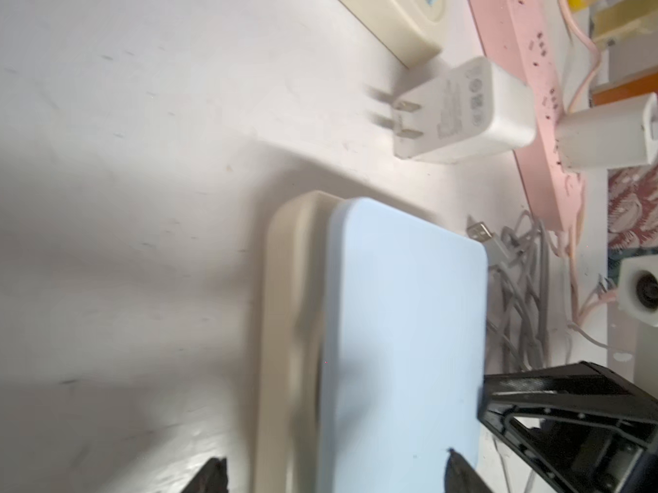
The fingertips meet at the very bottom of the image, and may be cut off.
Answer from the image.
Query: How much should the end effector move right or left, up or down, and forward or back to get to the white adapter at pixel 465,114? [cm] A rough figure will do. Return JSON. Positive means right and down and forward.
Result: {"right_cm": 6, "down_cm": -9, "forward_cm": 11}
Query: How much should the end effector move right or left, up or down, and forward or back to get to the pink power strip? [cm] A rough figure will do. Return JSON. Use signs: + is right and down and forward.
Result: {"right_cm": 13, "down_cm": -14, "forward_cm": 22}
